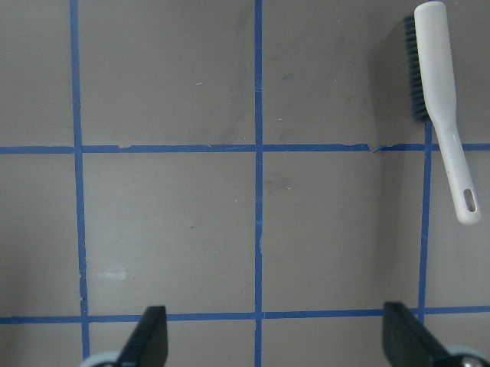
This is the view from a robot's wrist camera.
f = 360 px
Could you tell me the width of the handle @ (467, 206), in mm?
24 mm.

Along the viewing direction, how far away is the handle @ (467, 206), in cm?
42.0 cm.

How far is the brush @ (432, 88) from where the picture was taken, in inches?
17.2 in.

